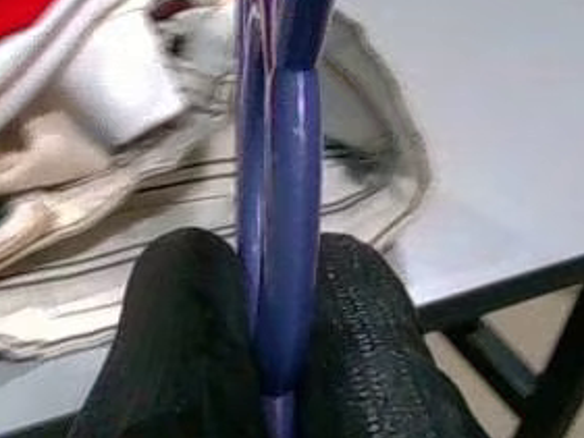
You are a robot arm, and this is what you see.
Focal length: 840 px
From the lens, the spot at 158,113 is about 26.4 cm away.
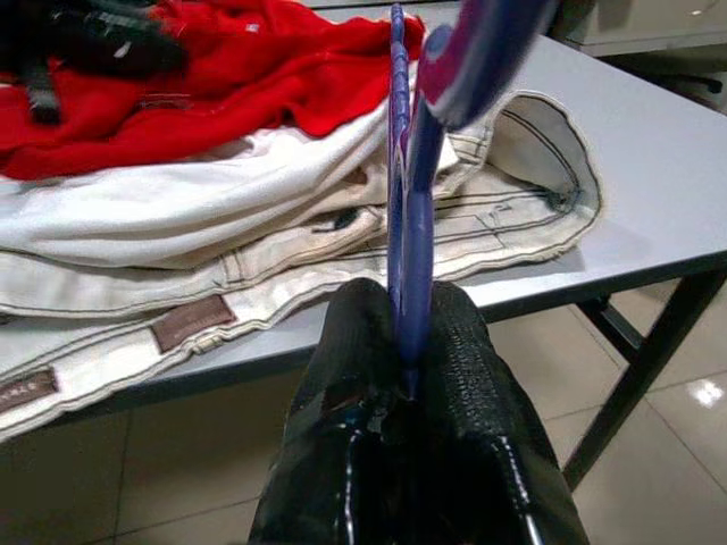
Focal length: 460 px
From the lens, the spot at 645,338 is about 47.8 cm away.
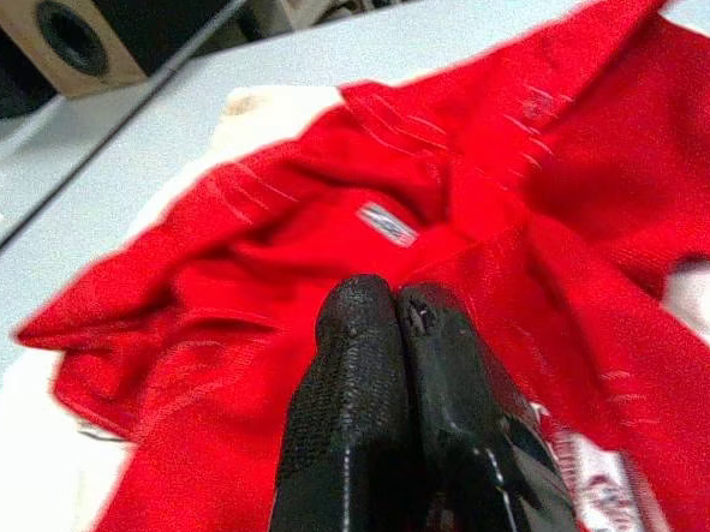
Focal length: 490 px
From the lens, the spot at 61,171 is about 58.3 cm away.
